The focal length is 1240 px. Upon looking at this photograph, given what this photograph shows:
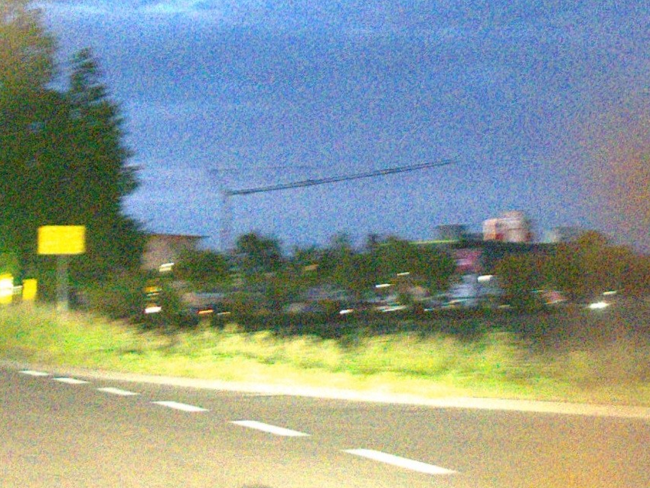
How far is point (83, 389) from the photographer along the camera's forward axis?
764 inches

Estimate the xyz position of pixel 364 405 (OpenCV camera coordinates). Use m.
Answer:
(0.50, 1.99, 16.02)

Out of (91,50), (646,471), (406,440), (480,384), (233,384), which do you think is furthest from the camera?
(91,50)

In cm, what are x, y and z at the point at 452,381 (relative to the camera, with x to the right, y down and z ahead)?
(167, 172, 1635)

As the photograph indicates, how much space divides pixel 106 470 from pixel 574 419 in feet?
19.5

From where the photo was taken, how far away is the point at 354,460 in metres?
10.7

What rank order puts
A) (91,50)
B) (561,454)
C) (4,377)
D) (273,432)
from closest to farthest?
1. (561,454)
2. (273,432)
3. (4,377)
4. (91,50)

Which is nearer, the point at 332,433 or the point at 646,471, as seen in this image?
the point at 646,471

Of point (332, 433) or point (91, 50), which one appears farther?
point (91, 50)

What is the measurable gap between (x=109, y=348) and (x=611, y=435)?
49.5 ft

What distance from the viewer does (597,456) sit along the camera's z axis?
11.0 meters

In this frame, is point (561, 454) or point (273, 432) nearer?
point (561, 454)

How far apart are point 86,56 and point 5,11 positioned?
3.63 meters

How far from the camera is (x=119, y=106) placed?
40378mm

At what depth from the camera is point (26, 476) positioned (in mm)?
10027

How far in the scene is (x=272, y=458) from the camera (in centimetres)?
1087

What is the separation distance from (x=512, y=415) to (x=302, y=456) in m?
4.17

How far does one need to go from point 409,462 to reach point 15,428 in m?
5.12

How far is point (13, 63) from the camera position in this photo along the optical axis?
4381 centimetres

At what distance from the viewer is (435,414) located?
14628mm

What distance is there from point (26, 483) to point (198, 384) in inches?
397

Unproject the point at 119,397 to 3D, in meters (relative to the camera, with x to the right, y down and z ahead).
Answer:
(-2.97, 2.11, 17.71)

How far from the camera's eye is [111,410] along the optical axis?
51.6 feet
